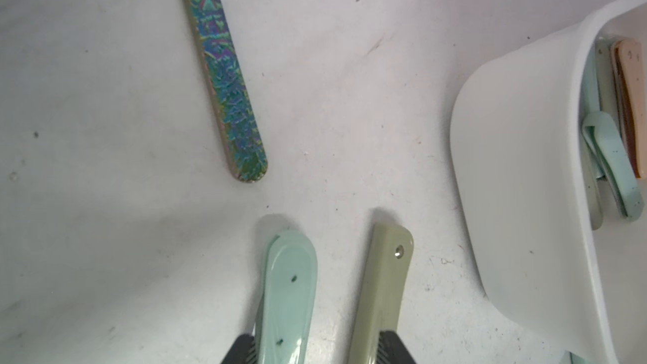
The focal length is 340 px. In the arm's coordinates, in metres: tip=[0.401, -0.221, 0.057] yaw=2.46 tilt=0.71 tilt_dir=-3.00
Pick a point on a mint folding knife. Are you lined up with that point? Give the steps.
Mint folding knife: pixel (287, 311)
Spot straight below the gripper: (304, 347)
Gap right in the image ≈ 0.014 m (measured parallel to the ground, though from here the point appears left of the landing spot)
Gap up in the image ≈ -0.006 m (measured parallel to the ground, though from here the point appears above the landing spot)
Image right, in the arm's axes = (cos(yaw), sin(yaw)) = (cos(2.46), sin(2.46)) = (-0.777, 0.630)
Image up, in the arm's axes = (-sin(yaw), cos(yaw)) = (-0.630, -0.777)
Move = gap right × image right + gap up × image up = 0.014 × (-0.777, 0.630) + (-0.006) × (-0.630, -0.777) = (-0.007, 0.013) m
Target = tip + move = (0.401, -0.221) + (-0.007, 0.013) = (0.394, -0.208) m
Distance to move = √((-0.007)² + 0.013²) = 0.015 m
Lined up (within 0.02 m)? 0.015 < 0.02, so yes
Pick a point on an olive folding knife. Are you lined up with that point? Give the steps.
Olive folding knife: pixel (376, 311)
Spot straight below the gripper: (304, 347)
Gap right in the image ≈ 0.053 m
Gap up in the image ≈ -0.011 m (measured parallel to the ground, though from here the point appears above the landing spot)
Image right, in the arm's axes = (cos(yaw), sin(yaw)) = (cos(2.46), sin(2.46)) = (-0.777, 0.630)
Image up, in the arm's axes = (-sin(yaw), cos(yaw)) = (-0.630, -0.777)
Move = gap right × image right + gap up × image up = 0.053 × (-0.777, 0.630) + (-0.011) × (-0.630, -0.777) = (-0.034, 0.042) m
Target = tip + move = (0.401, -0.221) + (-0.034, 0.042) = (0.367, -0.179) m
Distance to move = √((-0.034)² + 0.042²) = 0.054 m
Lined up (within 0.02 m)? 0.054 ≥ 0.02, so no
